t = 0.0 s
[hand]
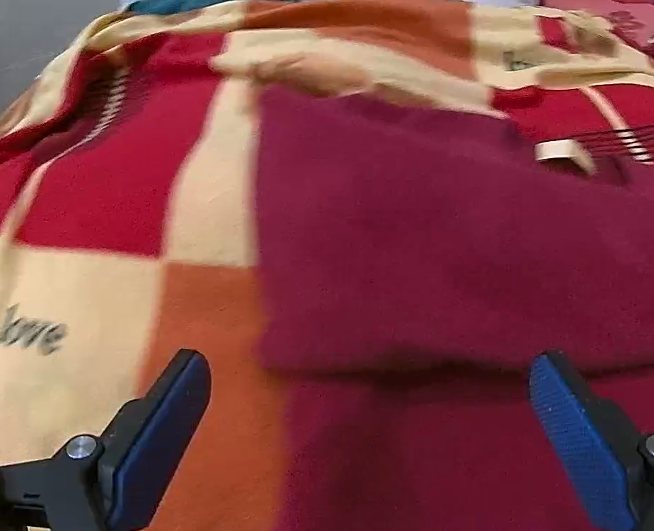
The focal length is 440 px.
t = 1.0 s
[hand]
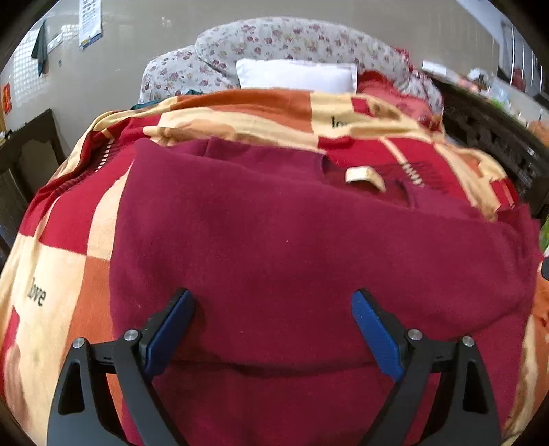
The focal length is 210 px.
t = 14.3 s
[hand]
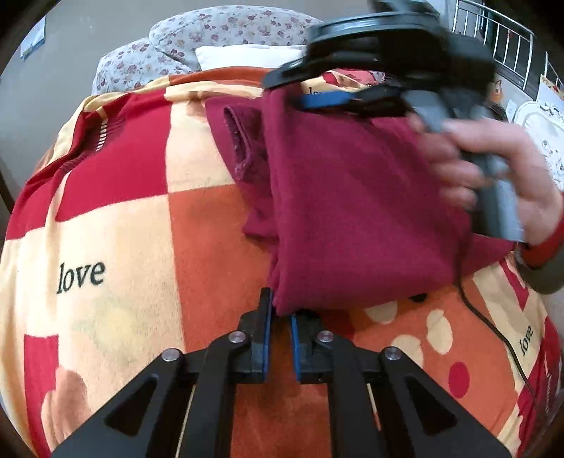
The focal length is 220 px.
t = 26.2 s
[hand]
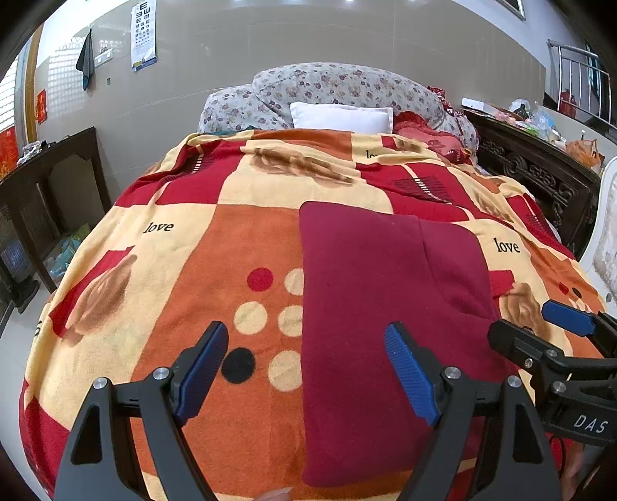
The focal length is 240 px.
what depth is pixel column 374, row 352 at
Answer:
5.4 inches
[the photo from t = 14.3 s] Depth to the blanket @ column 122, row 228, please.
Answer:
4.8 inches
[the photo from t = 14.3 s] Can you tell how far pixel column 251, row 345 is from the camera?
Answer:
3.0 inches
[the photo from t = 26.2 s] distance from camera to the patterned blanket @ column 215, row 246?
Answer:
10.5 inches
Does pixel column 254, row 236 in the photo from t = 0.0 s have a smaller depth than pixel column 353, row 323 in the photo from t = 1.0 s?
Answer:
No
